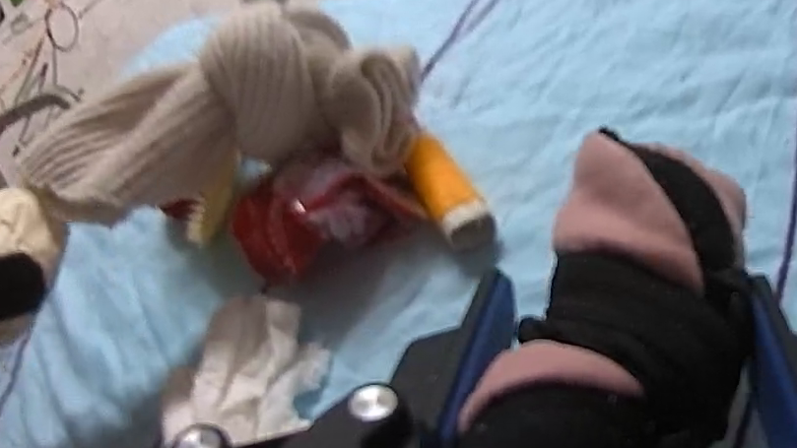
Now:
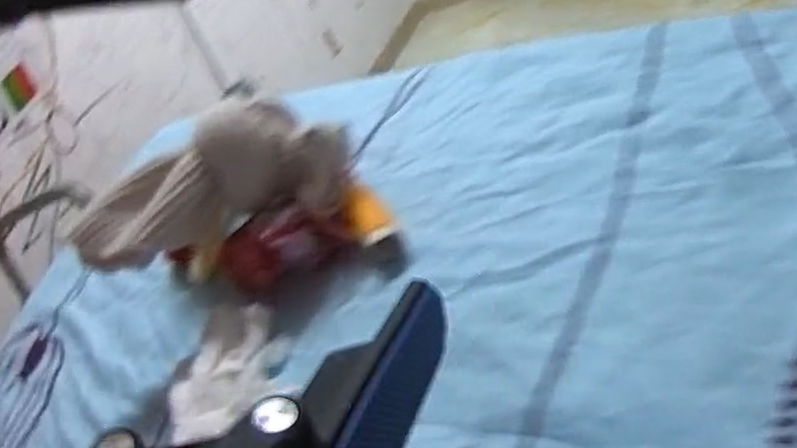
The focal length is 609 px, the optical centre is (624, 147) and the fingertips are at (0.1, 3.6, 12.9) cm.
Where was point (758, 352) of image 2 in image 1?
out of view
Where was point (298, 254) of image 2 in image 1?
[342, 230]
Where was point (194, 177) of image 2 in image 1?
[198, 107]
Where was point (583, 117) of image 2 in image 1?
[732, 73]
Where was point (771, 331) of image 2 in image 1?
out of view
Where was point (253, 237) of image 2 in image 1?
[279, 200]
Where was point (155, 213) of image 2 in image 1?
[138, 152]
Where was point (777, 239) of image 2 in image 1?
out of view
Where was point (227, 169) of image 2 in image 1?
[245, 99]
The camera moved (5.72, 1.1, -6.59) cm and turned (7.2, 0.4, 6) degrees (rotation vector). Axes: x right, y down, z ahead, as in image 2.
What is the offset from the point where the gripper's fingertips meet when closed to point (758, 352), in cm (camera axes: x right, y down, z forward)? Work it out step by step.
Same point in image 1: out of view, so can't triangulate
Depth: about 17.8 cm
Right of the camera: about 4.1 cm
Down from the camera: about 6.4 cm
From the fingertips = (right, down, depth) - fingertips = (4.1, 6.4, 17.8) - (0.1, 3.6, 12.9) = (4.0, 2.8, 4.9) cm
Between the fingers? no
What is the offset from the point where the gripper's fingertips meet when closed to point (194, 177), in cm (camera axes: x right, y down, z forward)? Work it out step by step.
Same point in image 1: (198, 107)
Lens distortion: too large to triangulate
Depth: about 22.2 cm
Right of the camera: about -19.2 cm
Down from the camera: about 1.4 cm
From the fingertips = (right, down, depth) - fingertips = (-19.2, 1.4, 22.2) - (0.1, 3.6, 12.9) = (-19.3, -2.2, 9.3) cm
Between the fingers? no
